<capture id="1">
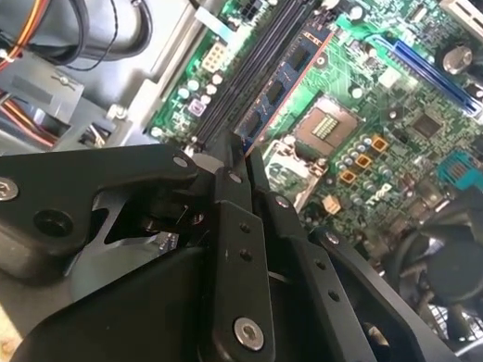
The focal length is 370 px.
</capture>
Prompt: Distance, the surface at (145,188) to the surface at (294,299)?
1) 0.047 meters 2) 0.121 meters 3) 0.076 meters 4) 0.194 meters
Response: 1) 0.047 meters

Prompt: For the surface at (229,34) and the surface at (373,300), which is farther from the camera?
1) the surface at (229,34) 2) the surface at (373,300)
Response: 1) the surface at (229,34)

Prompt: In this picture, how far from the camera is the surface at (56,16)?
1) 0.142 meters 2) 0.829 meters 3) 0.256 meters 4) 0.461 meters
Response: 3) 0.256 meters

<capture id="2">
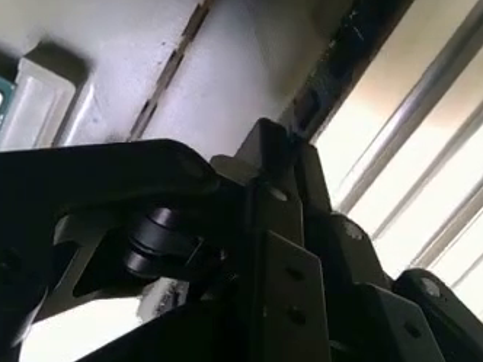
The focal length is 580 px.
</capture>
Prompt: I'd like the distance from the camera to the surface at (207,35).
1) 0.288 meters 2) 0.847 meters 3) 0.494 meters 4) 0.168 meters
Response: 4) 0.168 meters

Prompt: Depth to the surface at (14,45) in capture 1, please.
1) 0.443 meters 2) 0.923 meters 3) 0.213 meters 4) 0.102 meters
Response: 3) 0.213 meters

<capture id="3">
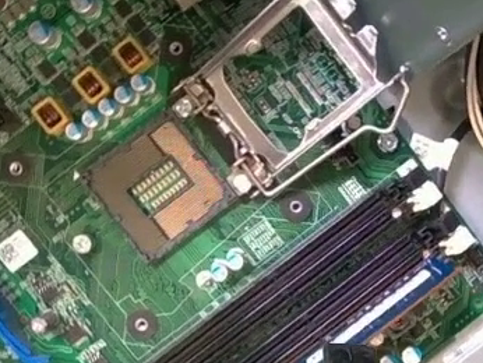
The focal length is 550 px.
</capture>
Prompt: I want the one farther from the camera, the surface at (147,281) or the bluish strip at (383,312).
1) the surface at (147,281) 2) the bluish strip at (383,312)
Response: 1) the surface at (147,281)

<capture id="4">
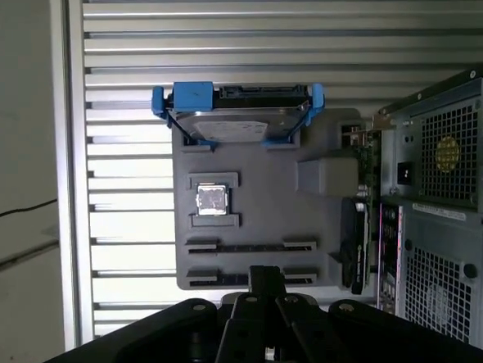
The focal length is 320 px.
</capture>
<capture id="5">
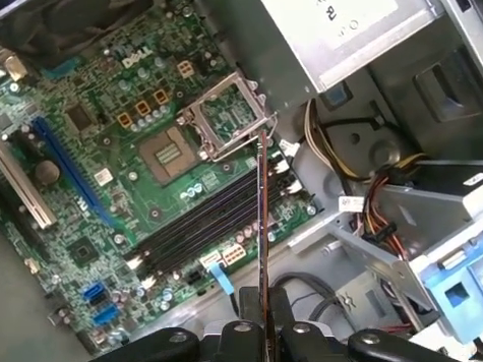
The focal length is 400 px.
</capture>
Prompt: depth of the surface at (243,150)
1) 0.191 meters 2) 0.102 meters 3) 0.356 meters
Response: 3) 0.356 meters

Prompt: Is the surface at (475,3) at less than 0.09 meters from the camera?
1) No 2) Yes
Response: 1) No

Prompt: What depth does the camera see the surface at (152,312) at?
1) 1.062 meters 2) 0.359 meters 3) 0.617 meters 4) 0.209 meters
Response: 2) 0.359 meters

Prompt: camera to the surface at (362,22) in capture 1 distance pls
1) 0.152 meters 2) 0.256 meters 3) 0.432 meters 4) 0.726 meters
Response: 2) 0.256 meters

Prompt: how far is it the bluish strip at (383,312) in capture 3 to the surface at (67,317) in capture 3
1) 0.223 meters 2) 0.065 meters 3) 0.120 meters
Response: 3) 0.120 meters

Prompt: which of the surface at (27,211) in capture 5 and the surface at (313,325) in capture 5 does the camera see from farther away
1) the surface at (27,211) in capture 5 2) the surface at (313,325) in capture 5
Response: 1) the surface at (27,211) in capture 5

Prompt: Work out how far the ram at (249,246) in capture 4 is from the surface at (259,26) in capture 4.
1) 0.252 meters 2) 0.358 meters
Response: 1) 0.252 meters

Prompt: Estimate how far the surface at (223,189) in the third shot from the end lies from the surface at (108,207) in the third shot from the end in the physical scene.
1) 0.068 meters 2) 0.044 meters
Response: 2) 0.044 meters

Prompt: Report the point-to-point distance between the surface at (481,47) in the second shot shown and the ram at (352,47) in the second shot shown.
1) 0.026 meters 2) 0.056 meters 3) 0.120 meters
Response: 2) 0.056 meters

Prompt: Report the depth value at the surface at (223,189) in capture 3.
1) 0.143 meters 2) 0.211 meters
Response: 2) 0.211 meters

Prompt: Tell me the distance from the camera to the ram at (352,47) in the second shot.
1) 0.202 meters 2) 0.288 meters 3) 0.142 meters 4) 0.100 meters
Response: 3) 0.142 meters

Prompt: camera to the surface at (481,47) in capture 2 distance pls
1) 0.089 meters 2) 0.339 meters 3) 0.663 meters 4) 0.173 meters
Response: 4) 0.173 meters

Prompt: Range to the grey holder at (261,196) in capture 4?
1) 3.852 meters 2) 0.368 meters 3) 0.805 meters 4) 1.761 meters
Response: 2) 0.368 meters

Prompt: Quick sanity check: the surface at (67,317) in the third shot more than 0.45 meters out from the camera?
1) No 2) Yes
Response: 1) No

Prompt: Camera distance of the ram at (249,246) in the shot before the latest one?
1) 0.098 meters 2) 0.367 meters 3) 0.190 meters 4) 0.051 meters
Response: 2) 0.367 meters

